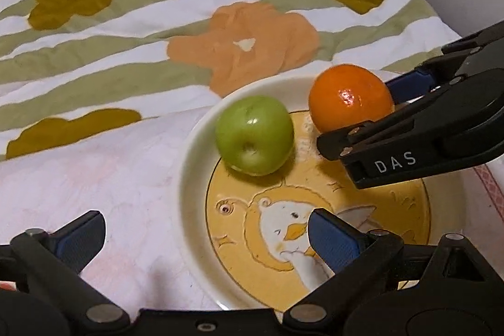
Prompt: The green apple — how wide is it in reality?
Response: 52 mm

